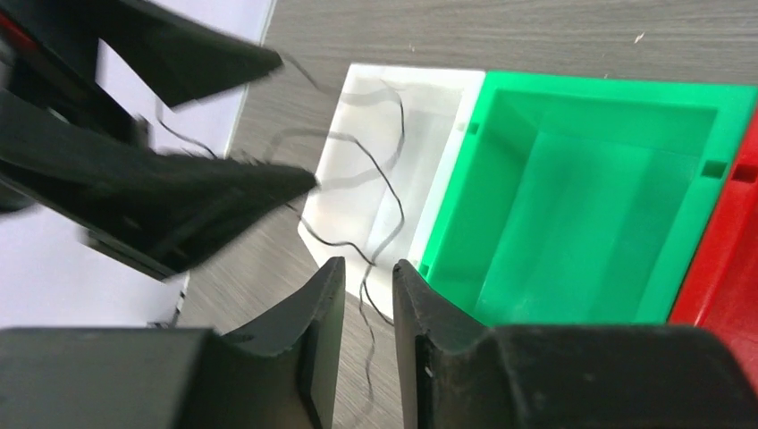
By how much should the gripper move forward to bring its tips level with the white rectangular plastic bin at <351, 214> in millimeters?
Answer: 138
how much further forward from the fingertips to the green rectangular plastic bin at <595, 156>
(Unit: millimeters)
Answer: 110
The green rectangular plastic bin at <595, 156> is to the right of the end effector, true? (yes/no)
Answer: Yes.
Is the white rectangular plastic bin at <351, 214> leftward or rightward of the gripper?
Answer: left
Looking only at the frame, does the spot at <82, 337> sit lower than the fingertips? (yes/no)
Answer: Yes.
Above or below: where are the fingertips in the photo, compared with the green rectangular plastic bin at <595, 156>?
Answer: Below.
